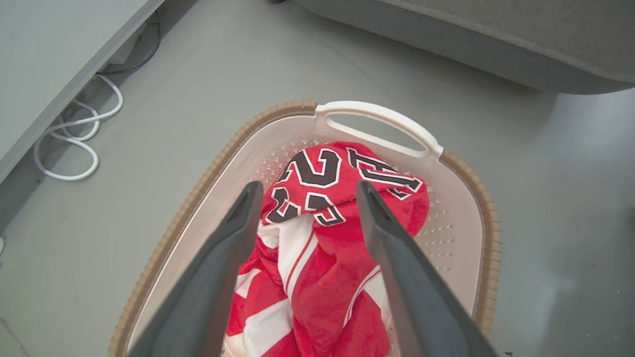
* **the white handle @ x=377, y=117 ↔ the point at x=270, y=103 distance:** 269 mm
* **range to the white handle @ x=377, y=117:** 197 mm
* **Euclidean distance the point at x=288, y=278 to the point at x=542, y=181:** 371 mm
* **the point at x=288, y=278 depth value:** 231 mm
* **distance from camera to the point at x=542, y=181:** 332 mm
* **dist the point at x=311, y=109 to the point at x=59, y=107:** 445 mm
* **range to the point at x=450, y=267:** 204 mm
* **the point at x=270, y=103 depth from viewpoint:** 422 mm
